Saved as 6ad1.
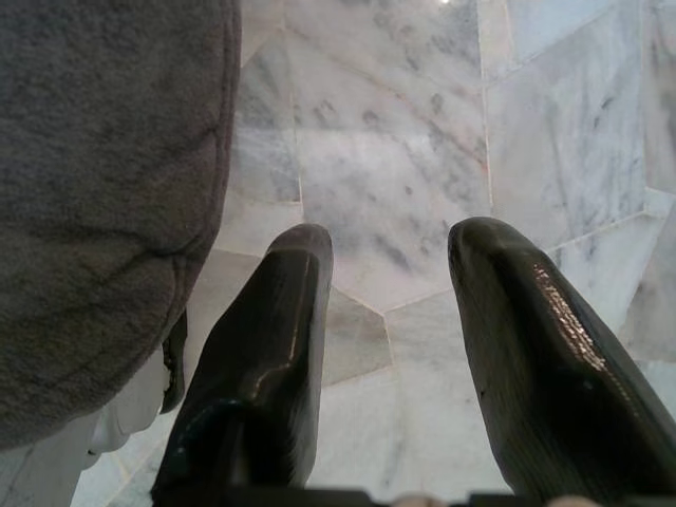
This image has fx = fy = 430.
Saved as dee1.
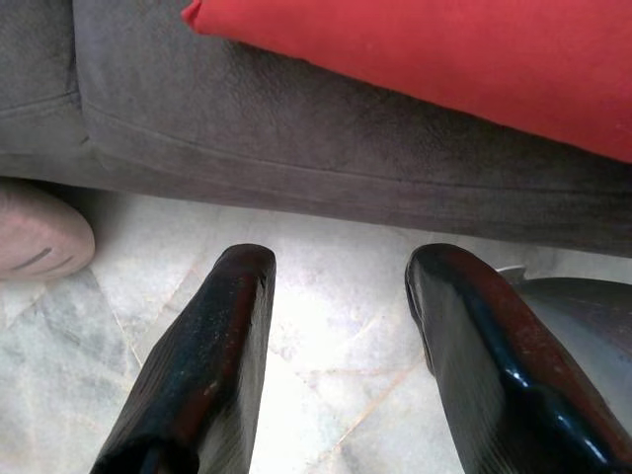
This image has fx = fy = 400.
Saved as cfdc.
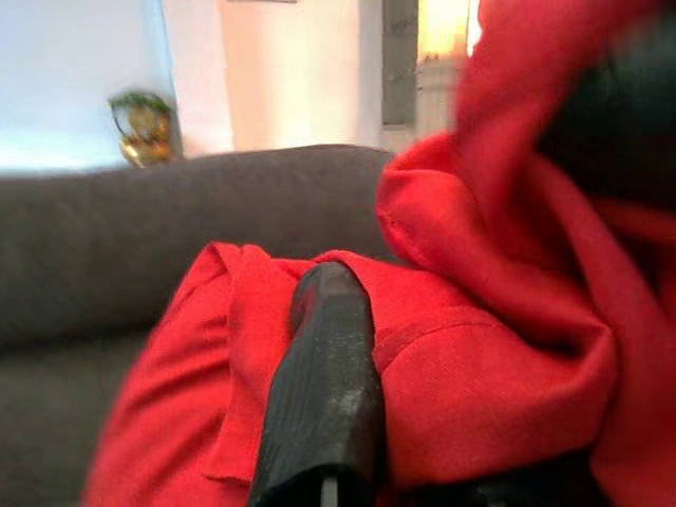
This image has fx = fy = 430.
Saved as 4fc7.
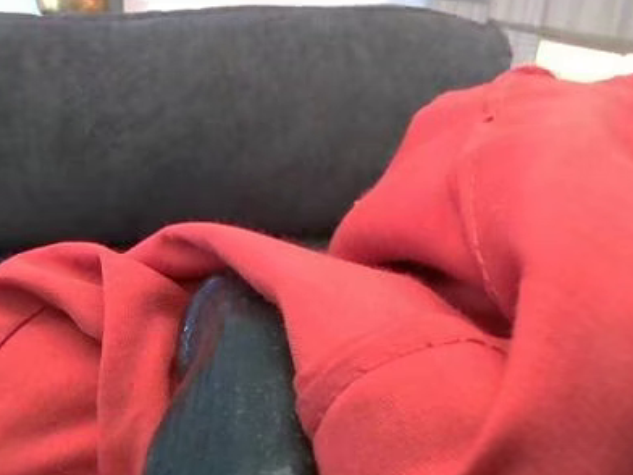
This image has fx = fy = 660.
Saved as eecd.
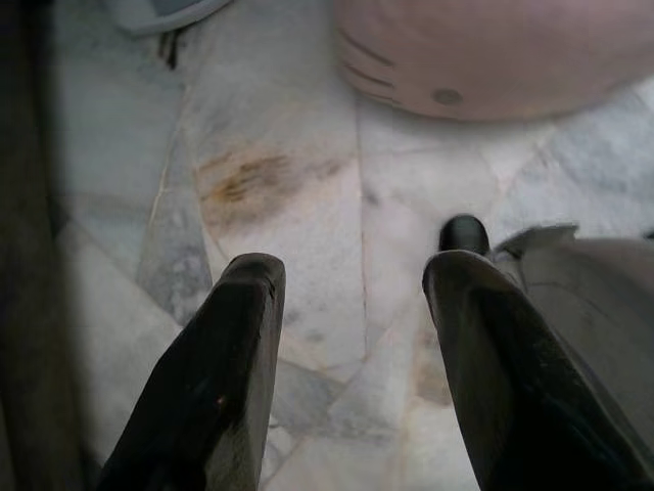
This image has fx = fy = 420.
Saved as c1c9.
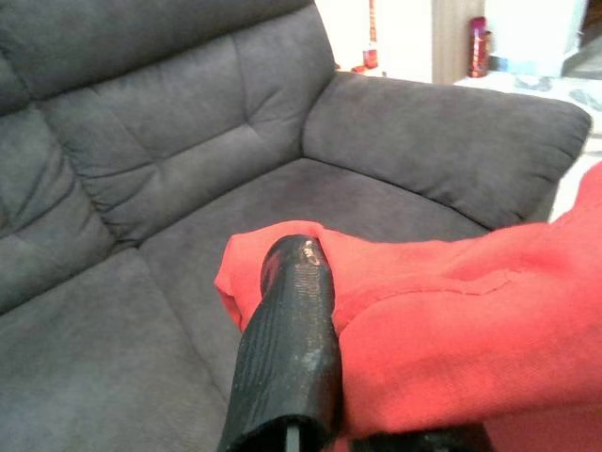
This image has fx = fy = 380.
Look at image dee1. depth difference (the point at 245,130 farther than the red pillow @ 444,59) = 11 cm
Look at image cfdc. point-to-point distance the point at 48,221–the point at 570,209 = 56 cm
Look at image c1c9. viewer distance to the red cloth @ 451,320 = 5 cm
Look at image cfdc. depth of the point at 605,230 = 6 cm
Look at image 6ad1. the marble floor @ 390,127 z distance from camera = 67 cm
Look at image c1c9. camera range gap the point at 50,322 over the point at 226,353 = 10 cm
